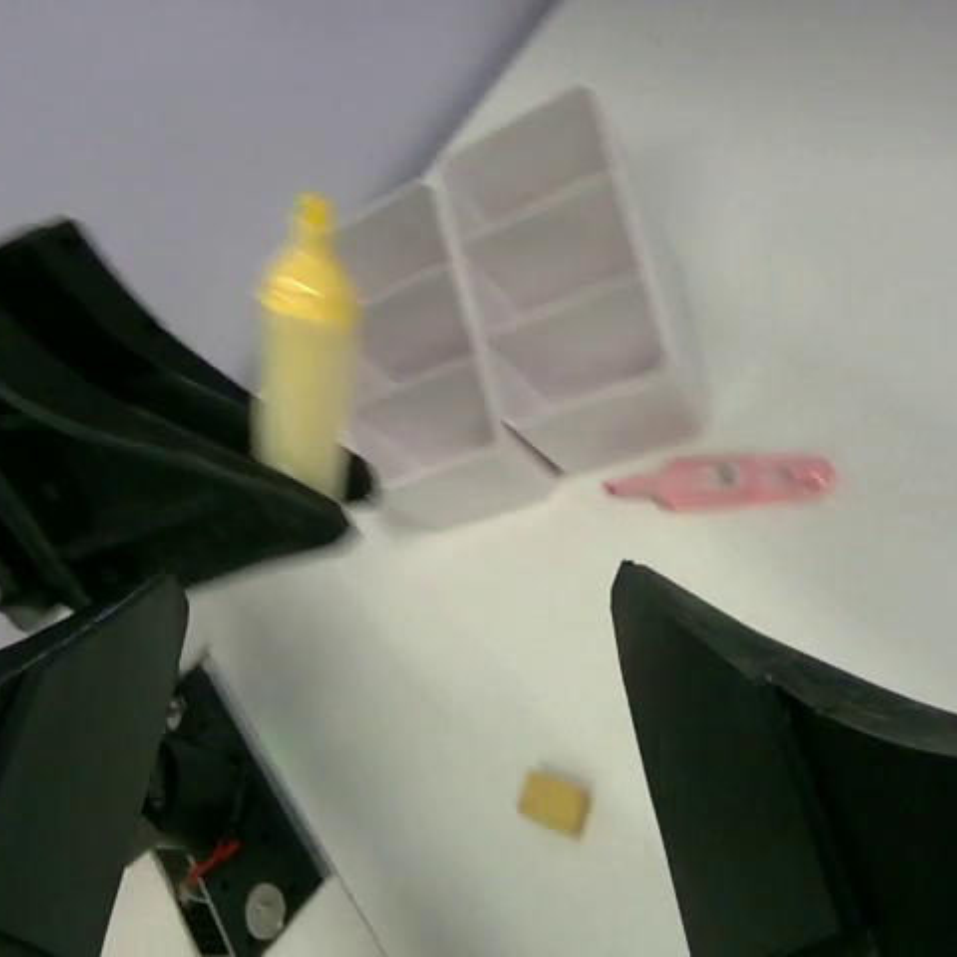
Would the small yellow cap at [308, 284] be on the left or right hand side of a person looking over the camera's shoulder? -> left
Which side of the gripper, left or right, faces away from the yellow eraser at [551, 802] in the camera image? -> left
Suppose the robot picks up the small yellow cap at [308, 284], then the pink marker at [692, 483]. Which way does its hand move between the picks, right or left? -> right
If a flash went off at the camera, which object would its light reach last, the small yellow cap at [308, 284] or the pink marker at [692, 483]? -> the pink marker
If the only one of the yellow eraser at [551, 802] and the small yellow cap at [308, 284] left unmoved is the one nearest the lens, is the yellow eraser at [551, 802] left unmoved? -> no
